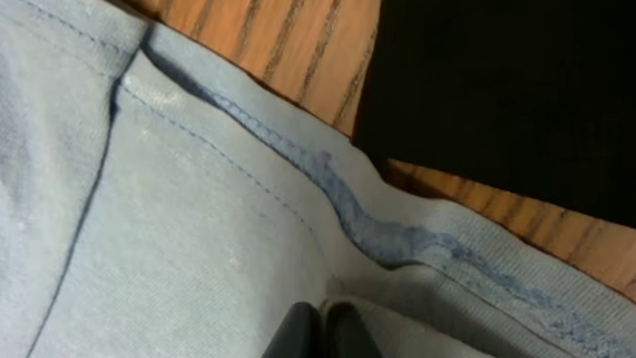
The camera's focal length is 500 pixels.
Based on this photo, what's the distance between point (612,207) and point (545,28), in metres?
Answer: Just about 0.039 metres.
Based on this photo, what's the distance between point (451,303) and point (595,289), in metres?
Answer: Just about 0.029 metres.
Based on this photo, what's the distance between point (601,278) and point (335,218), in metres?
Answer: Just about 0.057 metres.
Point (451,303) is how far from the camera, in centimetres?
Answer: Approximately 11.3 centimetres.
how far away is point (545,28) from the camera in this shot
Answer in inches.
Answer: Approximately 3.8 inches.
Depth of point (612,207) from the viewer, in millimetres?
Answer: About 101 millimetres from the camera.
